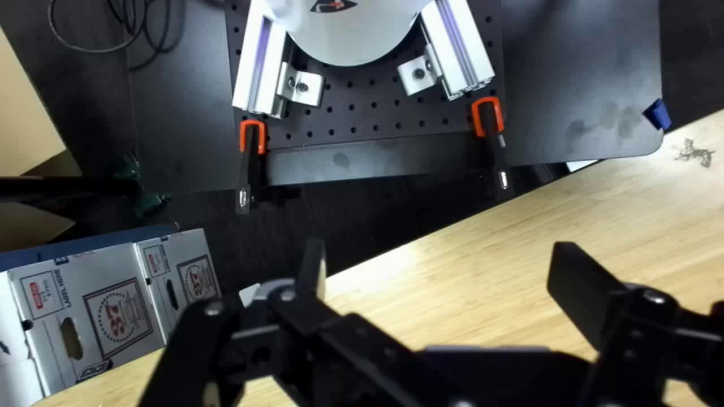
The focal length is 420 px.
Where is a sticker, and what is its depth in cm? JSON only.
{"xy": [114, 303], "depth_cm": 95.1}
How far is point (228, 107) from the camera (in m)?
0.52
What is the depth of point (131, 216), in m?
1.42
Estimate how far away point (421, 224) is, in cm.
126.5
